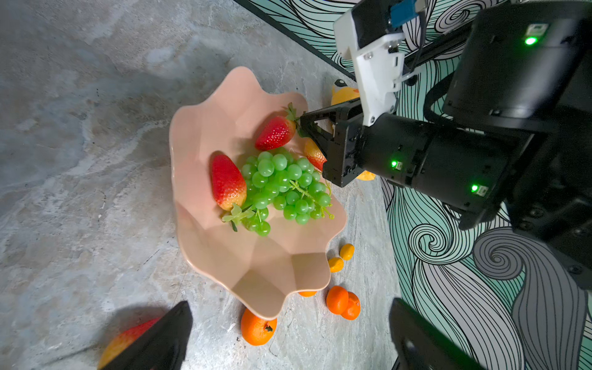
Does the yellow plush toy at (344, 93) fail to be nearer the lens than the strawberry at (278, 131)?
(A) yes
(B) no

A

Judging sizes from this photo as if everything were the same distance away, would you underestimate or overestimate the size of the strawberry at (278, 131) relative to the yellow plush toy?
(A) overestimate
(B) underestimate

A

